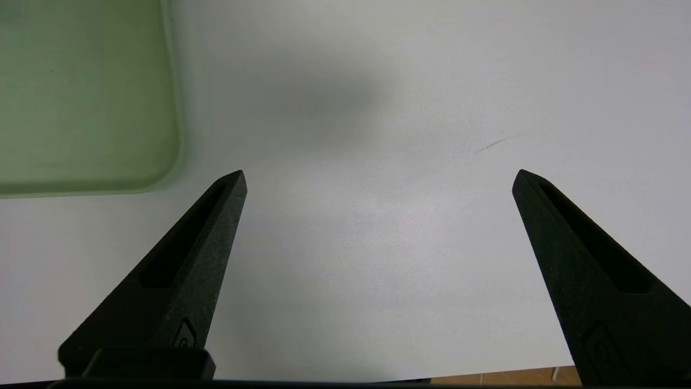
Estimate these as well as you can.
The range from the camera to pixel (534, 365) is 28.7 centimetres.
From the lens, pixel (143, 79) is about 20.9 centimetres away.
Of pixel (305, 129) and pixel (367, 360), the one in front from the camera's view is pixel (305, 129).
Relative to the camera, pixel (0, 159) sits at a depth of 21.4 centimetres.
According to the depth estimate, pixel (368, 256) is 25.1 centimetres from the camera.
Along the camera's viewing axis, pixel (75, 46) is 20.2 centimetres out.
